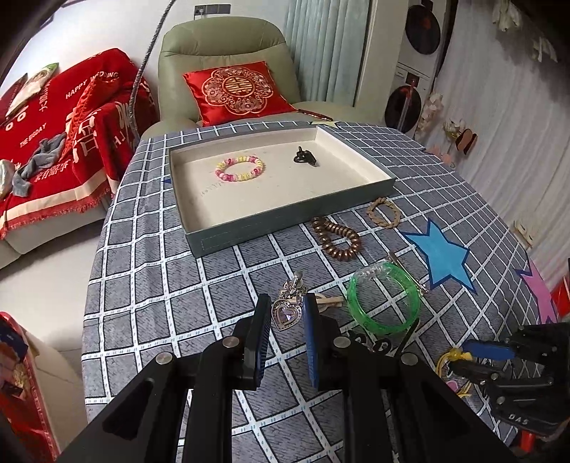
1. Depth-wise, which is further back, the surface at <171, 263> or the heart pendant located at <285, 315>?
surface at <171, 263>
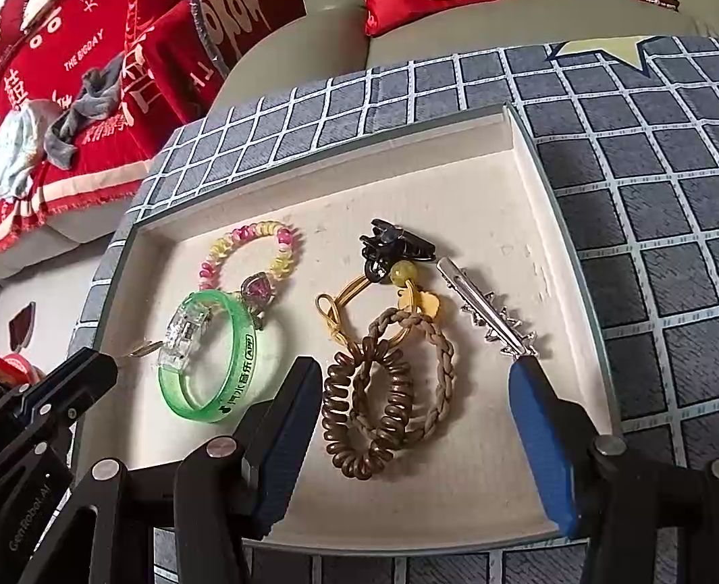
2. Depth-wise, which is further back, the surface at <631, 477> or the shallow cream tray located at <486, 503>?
shallow cream tray located at <486, 503>
